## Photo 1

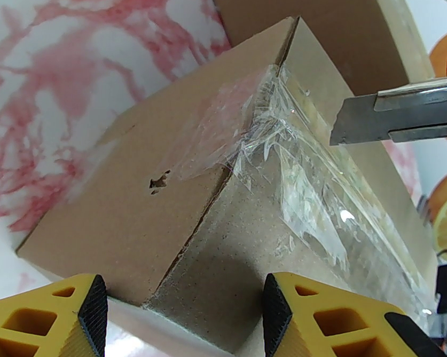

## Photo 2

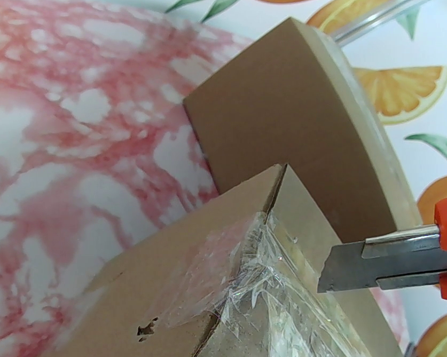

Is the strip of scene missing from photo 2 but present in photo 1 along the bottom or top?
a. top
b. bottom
b
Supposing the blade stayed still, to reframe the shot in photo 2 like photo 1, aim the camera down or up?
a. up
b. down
b
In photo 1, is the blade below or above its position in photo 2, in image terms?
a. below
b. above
b
